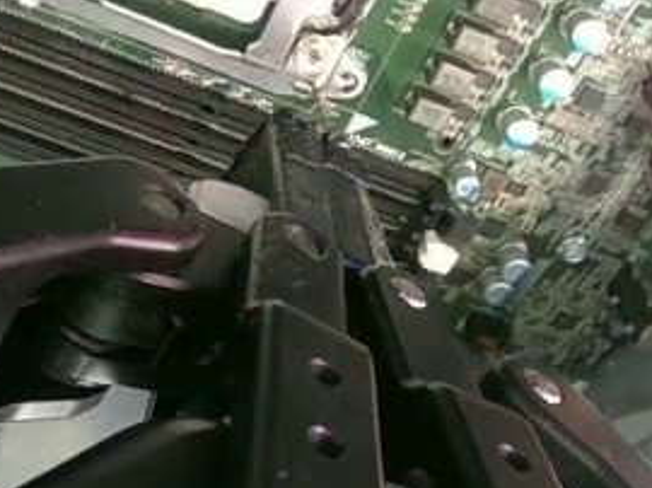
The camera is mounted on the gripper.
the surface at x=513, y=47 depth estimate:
23.8cm
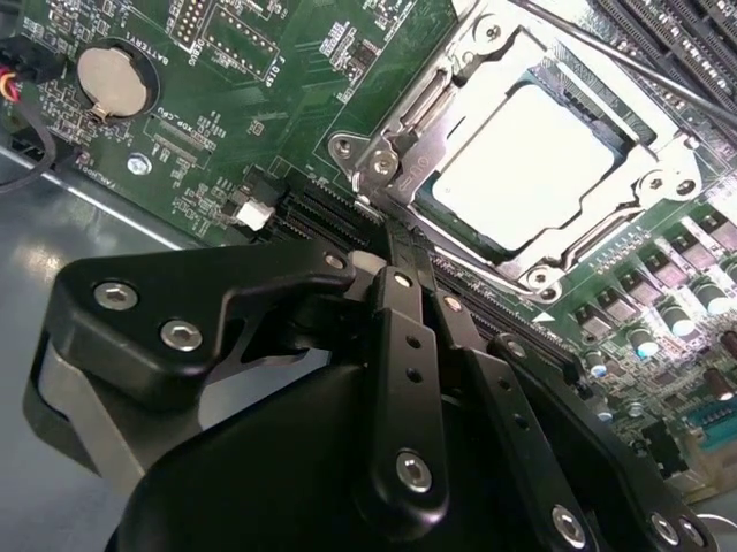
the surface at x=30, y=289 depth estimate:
15.2cm
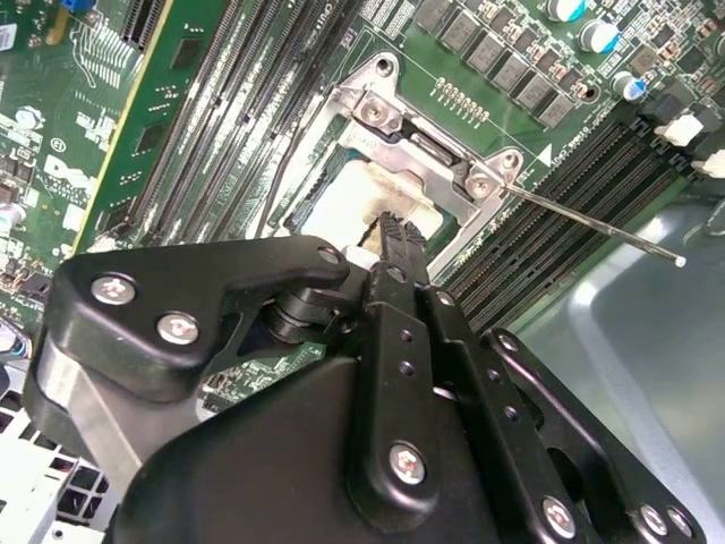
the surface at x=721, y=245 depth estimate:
15.1cm
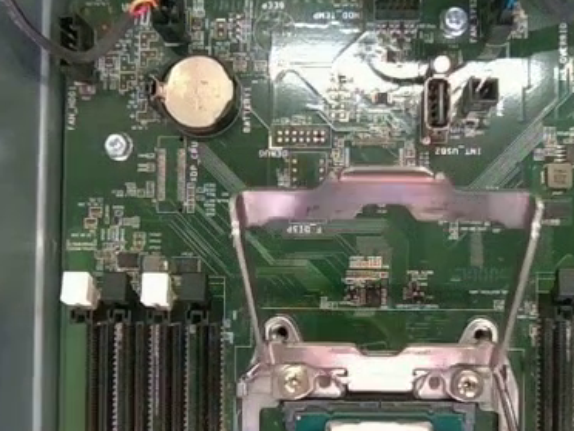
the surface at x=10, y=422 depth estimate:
15.8cm
